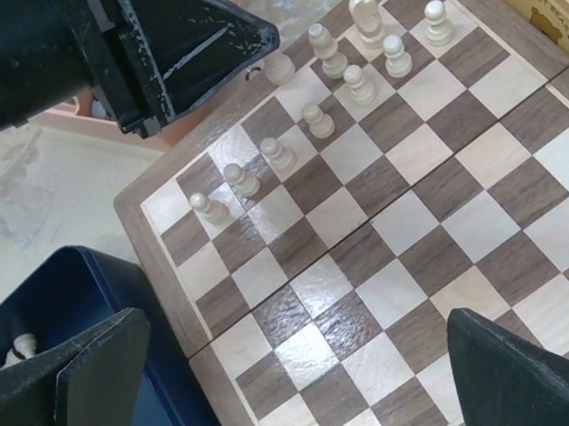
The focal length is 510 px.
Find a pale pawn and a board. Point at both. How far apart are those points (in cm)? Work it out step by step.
Pale pawn: pixel (397, 58), depth ≈ 30.8 cm
Board: pixel (491, 197), depth ≈ 28.1 cm
Difference across the image ≈ 9.9 cm
Depth difference = 30.8 - 28.1 = 2.7 cm
Straight-line distance = √(difference across the image² + depth difference²) = √(9.9² + 2.7²) = 10.3 cm
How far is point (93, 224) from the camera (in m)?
0.42
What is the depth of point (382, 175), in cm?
30.8
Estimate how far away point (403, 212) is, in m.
0.30
